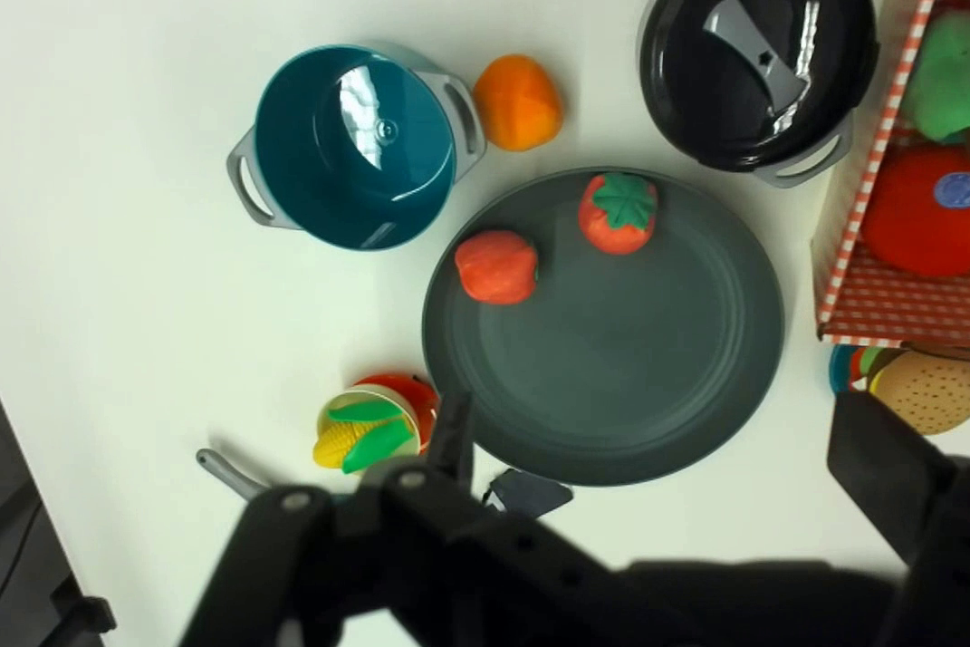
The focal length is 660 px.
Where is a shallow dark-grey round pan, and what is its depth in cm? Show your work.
Location: (616, 372)
Opposite edges: (423, 327), (782, 327)
Size in pixels = 782 - 423 = 359 px
True size ≈ 25.0 cm
Distance from the camera = focal length × true size / size in pixels = 660 × 25.0 / 359 = 46.0 cm
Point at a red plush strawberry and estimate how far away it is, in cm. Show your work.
Location: (620, 197)
Opposite edges: (611, 253), (623, 173)
Size in pixels = √((623 - 611)² + (253 - 173)²) = 81 px
True size ≈ 4.9 cm
Distance from the camera = focal length × true size / size in pixels = 660 × 4.9 / 81 = 39.9 cm
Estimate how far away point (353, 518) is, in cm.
11.3
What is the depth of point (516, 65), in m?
0.392
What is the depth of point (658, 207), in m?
0.443
